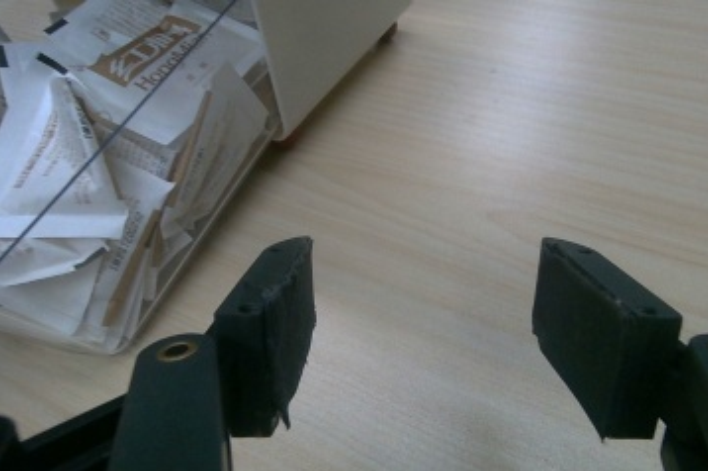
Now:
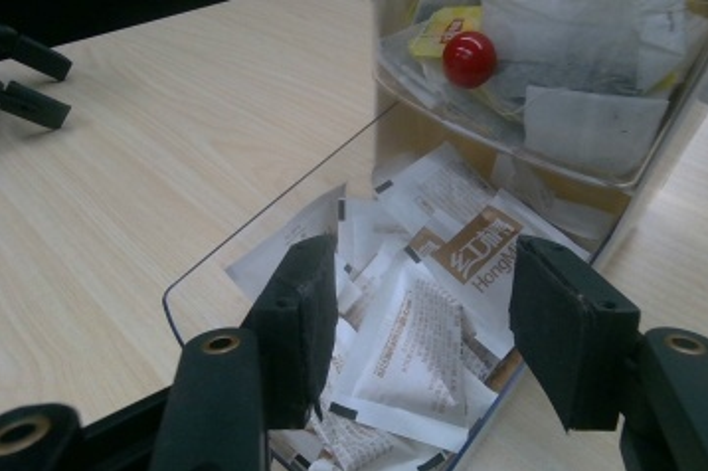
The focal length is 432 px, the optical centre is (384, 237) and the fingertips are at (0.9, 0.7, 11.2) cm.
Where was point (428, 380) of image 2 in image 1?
[70, 176]
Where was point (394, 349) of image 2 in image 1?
[38, 160]
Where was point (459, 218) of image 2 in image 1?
[135, 35]
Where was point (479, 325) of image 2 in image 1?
[143, 120]
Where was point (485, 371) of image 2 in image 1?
[159, 165]
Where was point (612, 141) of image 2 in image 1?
out of view
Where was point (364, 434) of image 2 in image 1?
[0, 246]
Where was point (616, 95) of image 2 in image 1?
out of view
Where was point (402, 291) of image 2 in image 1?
[50, 105]
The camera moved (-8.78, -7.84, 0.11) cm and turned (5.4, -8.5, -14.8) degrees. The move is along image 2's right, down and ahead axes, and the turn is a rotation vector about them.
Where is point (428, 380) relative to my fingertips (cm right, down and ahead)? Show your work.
In image 1: (70, 176)
Lens distortion: small
Corrected for the turn = (70, 176) rotated by (-5.4, 8.5, 14.8) degrees = (180, 158)
Parallax in x = 180 − 428 = -248 px
Pixels from centre = 180 − 384 = -204 px
Depth = (focal length × move right − pixels from centre × move ahead) / parallax = (432 × (-8.78) − (-204) × 0.11) / (-248) = (-3792.96 − (-22.44)) / (-248) = -3770.52 / (-248) = 15.2 cm
Right of the camera = (x − centre x) × depth / focal length = (428 − 384) × 15.2 / 432 = 1.5 cm
Down from the camera = (y − centre y) × depth / focal length = (380 − 237) × 15.2 / 432 = 5.0 cm
From the fingertips = (right, down, depth) − fingertips = (1.5, 5.0, 15.2) − (0.9, 0.7, 11.2) = (0.6, 4.3, 4.0) cm
If I closed now, would that point be between the fingertips? no
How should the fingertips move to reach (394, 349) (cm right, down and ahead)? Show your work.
In image 1: (38, 160)
Lens distortion: small
Corrected for the turn = (38, 160) rotated by (-5.4, 8.5, 14.8) degrees = (159, 138)
Parallax in x = 159 − 394 = -235 px
Pixels from centre = 159 − 384 = -225 px
Depth = (focal length × move right − pixels from centre × move ahead) / parallax = (432 × (-8.78) − (-225) × 0.11) / (-235) = (-3792.96 − (-24.75)) / (-235) = -3768.21 / (-235) = 16.0 cm
Right of the camera = (x − centre x) × depth / focal length = (394 − 384) × 16.0 / 432 = 0.4 cm
Down from the camera = (y − centre y) × depth / focal length = (349 − 237) × 16.0 / 432 = 4.1 cm
From the fingertips = (right, down, depth) − fingertips = (0.4, 4.1, 16.0) − (0.9, 0.7, 11.2) = (-0.5, 3.4, 4.8) cm
If I closed now, would that point be between the fingertips? no
